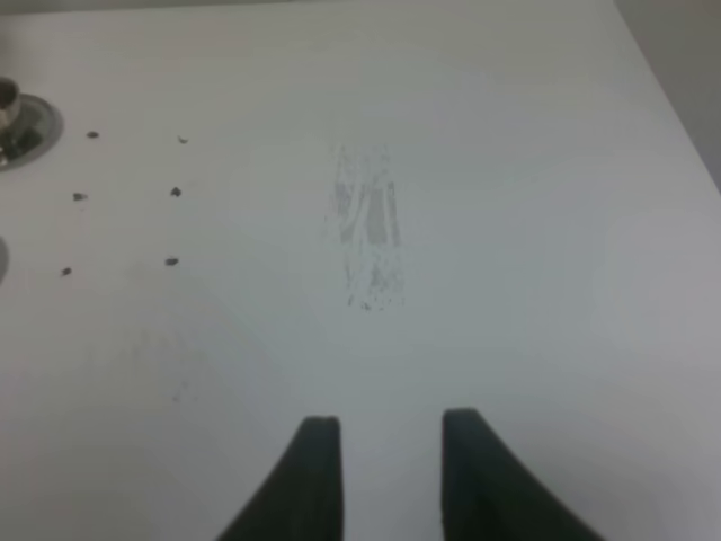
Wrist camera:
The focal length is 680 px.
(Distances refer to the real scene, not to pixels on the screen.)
- straight-line distance the spot at pixel column 586, row 55 to the spot at pixel column 541, row 55: 4.0 cm
- estimated depth of the spot at pixel column 541, row 55: 61.2 cm
- the spot at pixel column 535, row 185 z distance from camera: 50.7 cm
